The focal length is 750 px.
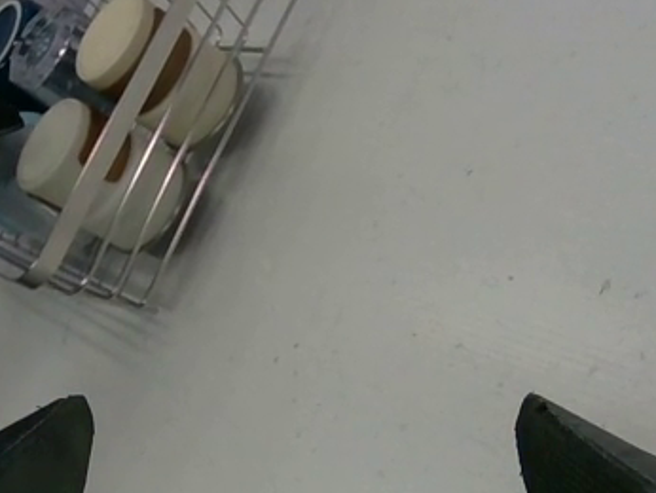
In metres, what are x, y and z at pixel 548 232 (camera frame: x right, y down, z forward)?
(0.102, -0.006, 0.351)

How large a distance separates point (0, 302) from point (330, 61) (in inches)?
14.16

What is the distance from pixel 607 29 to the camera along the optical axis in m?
0.38

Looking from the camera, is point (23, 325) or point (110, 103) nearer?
point (110, 103)

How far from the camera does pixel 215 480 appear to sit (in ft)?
1.34

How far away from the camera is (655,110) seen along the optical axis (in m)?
0.34

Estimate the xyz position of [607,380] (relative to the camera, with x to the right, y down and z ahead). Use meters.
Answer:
(0.115, 0.055, 0.306)

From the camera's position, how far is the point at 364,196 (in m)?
0.43

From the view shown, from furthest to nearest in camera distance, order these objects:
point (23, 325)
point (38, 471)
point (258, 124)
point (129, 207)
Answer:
1. point (23, 325)
2. point (258, 124)
3. point (129, 207)
4. point (38, 471)

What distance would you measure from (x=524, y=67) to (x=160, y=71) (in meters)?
0.20

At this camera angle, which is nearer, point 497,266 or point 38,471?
point 38,471

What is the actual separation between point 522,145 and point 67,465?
30.4cm

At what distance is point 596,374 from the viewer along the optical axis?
310 mm

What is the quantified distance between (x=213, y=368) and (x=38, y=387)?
18.5 cm

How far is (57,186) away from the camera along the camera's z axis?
438 millimetres

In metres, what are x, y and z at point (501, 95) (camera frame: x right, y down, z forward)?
(0.091, -0.079, 0.401)

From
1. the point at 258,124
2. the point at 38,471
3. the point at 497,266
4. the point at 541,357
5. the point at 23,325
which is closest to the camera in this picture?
the point at 38,471

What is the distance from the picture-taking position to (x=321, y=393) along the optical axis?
0.39 m

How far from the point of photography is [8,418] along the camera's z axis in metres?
0.56

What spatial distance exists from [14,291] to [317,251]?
0.33 metres

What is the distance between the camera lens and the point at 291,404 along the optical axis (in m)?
0.40

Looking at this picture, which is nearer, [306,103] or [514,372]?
[514,372]

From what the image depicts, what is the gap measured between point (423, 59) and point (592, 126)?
123mm
